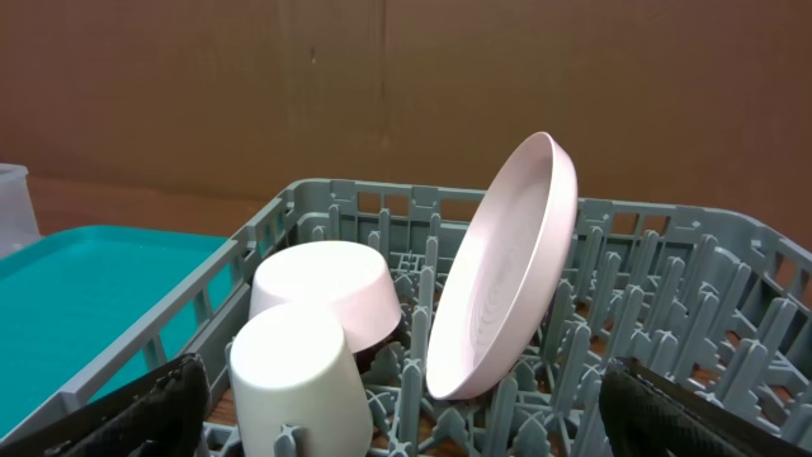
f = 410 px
Operator: Is the cup at (297, 386) on the gripper's right or left side?
Robot: Left.
Operator: Teleop check: in the wrist view, should I jog up or down to line up with the cup at (297, 386), and how far?
Robot: Down by 0.075 meters.
Operator: Estimate the left/right move needed to align the gripper with the pink plate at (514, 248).
Robot: Right by 0.084 meters.
Operator: Quick check: fingertips to the pink plate, along the approach axis, how far?
Robot: 0.208 meters.
Operator: Please estimate how far the cup at (297, 386) lies ahead of the gripper tips along its pointing axis.
Robot: 0.070 meters.
